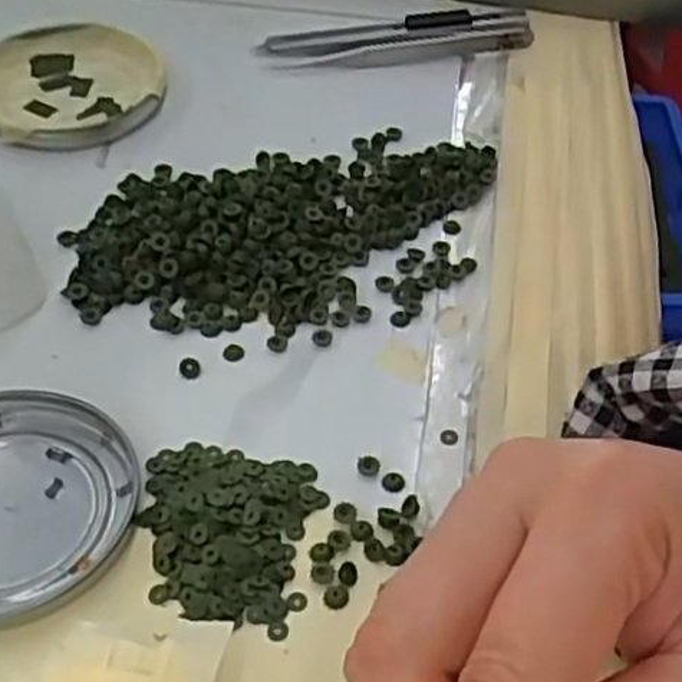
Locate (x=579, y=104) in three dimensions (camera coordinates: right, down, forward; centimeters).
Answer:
(11.1, -10.8, 42.6)

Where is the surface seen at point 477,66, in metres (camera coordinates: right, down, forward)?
(0.067, -0.130, 0.452)

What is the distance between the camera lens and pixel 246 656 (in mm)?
250

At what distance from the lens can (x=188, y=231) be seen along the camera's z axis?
0.350 meters

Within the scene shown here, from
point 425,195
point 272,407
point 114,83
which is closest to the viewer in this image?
point 272,407

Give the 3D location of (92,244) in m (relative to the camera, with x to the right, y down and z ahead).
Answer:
(-0.091, -0.034, 0.361)

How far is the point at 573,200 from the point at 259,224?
0.127 meters

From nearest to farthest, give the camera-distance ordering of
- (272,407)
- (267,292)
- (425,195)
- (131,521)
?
(131,521)
(272,407)
(267,292)
(425,195)

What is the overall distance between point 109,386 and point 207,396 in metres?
0.032

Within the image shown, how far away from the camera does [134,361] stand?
0.325m

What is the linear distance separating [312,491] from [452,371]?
7.0 cm

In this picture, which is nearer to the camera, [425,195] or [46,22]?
[425,195]

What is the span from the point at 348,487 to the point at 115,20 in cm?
27.8

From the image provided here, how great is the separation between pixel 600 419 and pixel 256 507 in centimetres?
10.7

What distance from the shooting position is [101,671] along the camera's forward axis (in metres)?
0.214

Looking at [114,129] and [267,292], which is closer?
[267,292]

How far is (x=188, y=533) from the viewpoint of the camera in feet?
0.886

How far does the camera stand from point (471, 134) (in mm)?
413

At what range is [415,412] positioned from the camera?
1.008ft

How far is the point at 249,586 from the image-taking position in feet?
0.854

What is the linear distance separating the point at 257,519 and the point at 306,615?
33mm

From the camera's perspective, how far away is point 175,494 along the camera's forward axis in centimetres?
28.2
